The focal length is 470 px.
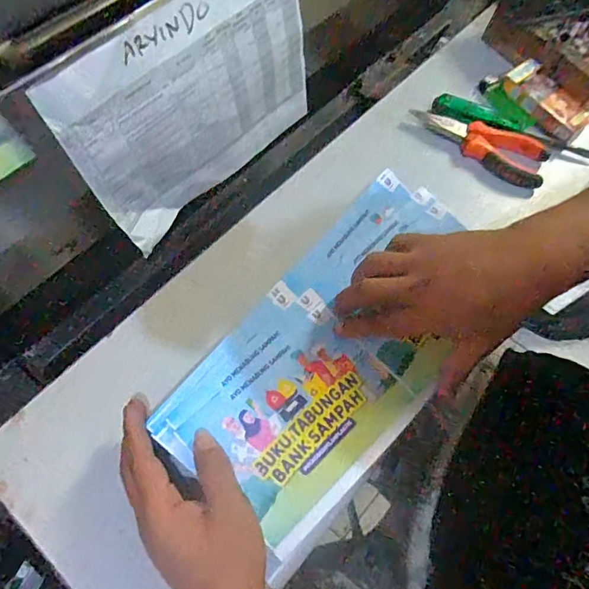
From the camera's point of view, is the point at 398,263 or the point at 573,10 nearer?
the point at 398,263

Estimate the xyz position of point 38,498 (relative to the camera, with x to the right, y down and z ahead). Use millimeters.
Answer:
(-199, 159, 368)

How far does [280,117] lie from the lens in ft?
1.906

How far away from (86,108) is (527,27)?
0.503 metres

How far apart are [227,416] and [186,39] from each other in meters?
0.340

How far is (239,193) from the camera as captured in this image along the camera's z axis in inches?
26.13

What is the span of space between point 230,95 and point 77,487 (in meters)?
0.396

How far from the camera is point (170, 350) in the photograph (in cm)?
41.0

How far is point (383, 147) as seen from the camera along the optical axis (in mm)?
526

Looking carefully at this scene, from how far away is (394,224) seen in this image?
1.423 ft

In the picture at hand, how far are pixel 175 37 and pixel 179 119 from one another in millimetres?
72

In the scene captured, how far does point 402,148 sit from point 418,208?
0.116 meters

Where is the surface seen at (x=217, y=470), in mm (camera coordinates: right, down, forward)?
(-53, 122, 328)

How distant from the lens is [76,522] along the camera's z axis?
0.365 m

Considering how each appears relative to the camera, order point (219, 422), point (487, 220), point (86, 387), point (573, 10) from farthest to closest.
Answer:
point (573, 10)
point (487, 220)
point (86, 387)
point (219, 422)

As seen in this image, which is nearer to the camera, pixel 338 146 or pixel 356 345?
pixel 356 345

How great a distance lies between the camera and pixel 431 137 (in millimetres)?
524

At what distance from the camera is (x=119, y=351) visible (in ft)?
1.345

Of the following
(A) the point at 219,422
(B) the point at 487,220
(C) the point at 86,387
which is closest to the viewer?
(A) the point at 219,422

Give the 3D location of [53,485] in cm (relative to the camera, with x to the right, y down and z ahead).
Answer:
(-19.0, 15.1, 37.4)

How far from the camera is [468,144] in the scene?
0.511 meters

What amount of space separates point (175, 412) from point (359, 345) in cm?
15.2
